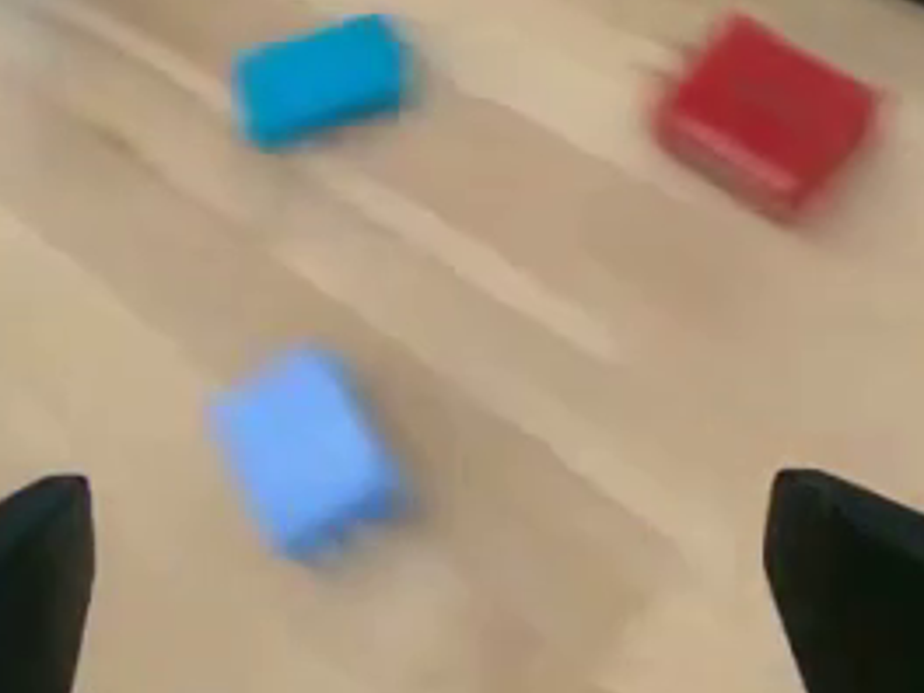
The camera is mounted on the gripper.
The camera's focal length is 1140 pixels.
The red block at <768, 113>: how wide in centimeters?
5.6 cm.

